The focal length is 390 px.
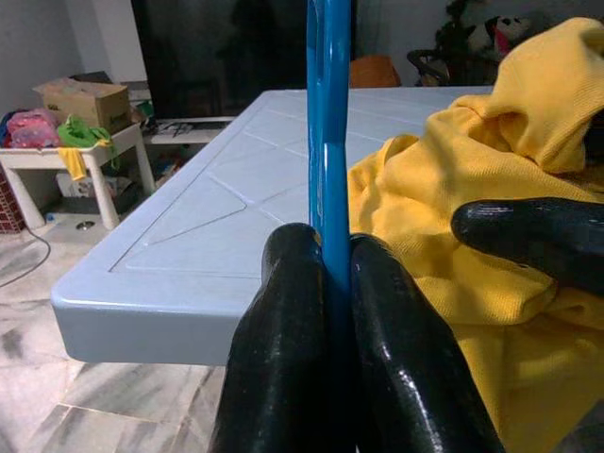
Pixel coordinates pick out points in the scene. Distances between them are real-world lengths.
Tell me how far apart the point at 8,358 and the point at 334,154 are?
145.0 centimetres

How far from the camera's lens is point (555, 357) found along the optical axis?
0.491 ft

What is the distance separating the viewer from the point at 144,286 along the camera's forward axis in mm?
223

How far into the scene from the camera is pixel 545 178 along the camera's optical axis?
0.484 ft

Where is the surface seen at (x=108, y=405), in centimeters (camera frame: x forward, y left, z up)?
(98.6, 50.9, -46.9)

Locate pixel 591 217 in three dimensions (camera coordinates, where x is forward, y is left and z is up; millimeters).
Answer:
(109, -83, 2)

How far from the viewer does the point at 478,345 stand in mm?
146

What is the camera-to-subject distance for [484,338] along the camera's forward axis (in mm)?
147

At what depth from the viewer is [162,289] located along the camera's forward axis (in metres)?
0.22

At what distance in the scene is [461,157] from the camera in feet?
0.55

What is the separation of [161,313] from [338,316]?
6.20 inches

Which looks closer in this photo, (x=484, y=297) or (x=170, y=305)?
(x=484, y=297)

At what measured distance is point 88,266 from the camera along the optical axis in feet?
0.79

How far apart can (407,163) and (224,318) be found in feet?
0.41

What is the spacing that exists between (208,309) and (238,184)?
186 mm

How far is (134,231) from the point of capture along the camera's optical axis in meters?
0.29

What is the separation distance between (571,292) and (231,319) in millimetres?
154

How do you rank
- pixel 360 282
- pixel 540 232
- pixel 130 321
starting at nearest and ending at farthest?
pixel 360 282, pixel 540 232, pixel 130 321

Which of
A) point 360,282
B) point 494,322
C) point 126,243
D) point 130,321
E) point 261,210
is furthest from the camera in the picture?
point 261,210

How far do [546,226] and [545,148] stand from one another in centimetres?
4.8

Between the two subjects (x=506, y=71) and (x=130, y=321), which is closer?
(x=506, y=71)

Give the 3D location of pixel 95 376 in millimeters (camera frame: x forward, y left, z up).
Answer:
(1071, 588, -426)

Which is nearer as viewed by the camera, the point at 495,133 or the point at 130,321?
the point at 495,133
